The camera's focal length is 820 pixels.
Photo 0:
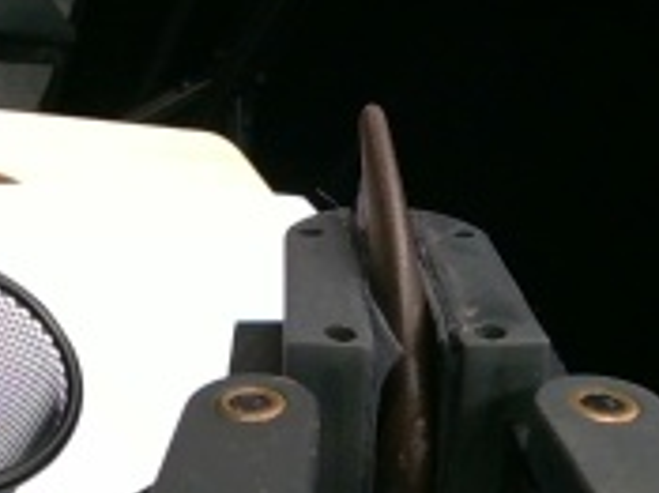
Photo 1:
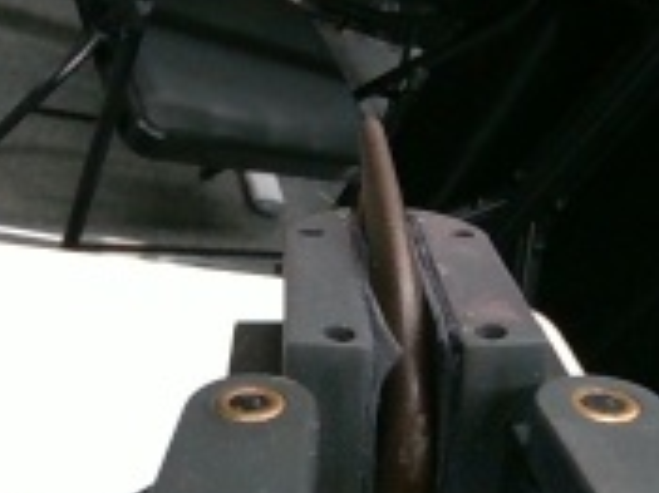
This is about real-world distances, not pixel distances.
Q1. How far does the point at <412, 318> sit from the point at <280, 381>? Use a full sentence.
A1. The distance of the point at <280, 381> from the point at <412, 318> is about 2 cm.

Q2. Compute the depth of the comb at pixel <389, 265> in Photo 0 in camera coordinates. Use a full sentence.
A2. Looking through the camera, the comb at pixel <389, 265> in Photo 0 is about 10 cm away.

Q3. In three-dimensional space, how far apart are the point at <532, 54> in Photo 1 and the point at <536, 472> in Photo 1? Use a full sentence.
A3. The distance from the point at <532, 54> in Photo 1 to the point at <536, 472> in Photo 1 is 132 cm.

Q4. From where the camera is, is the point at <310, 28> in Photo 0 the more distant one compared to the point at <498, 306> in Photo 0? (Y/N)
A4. Y

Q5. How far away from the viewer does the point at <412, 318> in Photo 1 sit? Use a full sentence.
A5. The point at <412, 318> in Photo 1 lies at roughly 9 cm from the camera.

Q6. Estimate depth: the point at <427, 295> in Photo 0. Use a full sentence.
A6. The range from the camera to the point at <427, 295> in Photo 0 is 10 cm.

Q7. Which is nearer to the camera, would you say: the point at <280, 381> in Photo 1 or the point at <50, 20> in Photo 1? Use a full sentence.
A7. In the depth comparison of the point at <280, 381> in Photo 1 and the point at <50, 20> in Photo 1, the closer one is the point at <280, 381> in Photo 1.

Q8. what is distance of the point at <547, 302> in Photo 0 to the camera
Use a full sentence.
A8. Seen from the camera, the point at <547, 302> in Photo 0 lies at a depth of 126 cm.

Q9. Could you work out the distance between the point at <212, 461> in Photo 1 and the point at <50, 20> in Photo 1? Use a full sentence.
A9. The 3D distance between the point at <212, 461> in Photo 1 and the point at <50, 20> in Photo 1 comes to 183 cm.

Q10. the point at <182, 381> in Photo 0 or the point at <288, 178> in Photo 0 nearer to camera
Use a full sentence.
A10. Looking at the point at <182, 381> in Photo 0 and the point at <288, 178> in Photo 0, what sits nearer the lens is the point at <182, 381> in Photo 0.

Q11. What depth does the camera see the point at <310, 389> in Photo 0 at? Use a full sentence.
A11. The scene depth at the point at <310, 389> in Photo 0 is 8 cm.

